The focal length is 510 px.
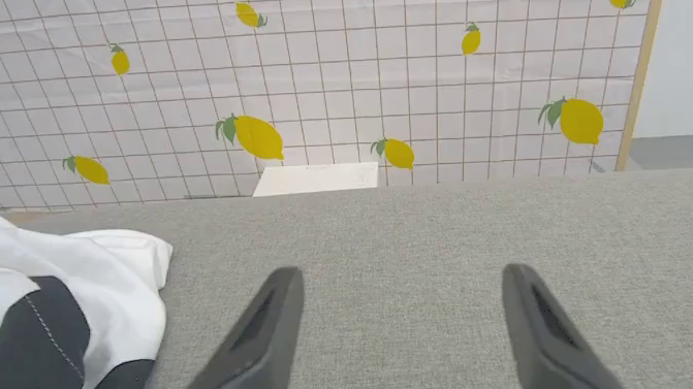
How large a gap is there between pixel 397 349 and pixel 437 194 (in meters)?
0.185

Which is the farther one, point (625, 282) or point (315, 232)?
point (315, 232)

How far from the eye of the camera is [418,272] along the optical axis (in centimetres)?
32.5

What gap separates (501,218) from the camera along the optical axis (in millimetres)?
377

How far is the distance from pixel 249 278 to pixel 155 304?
0.064 meters

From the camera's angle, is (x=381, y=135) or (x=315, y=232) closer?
(x=315, y=232)

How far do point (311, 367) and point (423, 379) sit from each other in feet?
0.200

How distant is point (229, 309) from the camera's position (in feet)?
1.033

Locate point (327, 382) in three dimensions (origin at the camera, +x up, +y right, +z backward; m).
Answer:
(-0.098, -0.010, -0.256)

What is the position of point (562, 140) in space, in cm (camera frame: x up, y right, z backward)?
(10.0, 39.5, -91.3)

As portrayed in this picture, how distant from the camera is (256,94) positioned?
0.915m

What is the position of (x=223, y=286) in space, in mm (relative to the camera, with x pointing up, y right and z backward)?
(-61, -82, -338)

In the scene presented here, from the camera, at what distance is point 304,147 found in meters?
0.961

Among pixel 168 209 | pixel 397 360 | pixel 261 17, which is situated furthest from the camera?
pixel 261 17

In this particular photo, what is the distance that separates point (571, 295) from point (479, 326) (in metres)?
0.063

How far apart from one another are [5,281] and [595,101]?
891 millimetres

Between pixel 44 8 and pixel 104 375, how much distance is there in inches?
31.82

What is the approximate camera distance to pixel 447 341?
27.0cm

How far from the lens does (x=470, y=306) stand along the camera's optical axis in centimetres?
29.1

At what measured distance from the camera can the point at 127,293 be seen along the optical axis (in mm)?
294

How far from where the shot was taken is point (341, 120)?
927 mm

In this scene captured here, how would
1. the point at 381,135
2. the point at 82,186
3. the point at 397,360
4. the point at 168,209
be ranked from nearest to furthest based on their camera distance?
1. the point at 397,360
2. the point at 168,209
3. the point at 381,135
4. the point at 82,186

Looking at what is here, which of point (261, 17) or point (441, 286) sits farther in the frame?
point (261, 17)
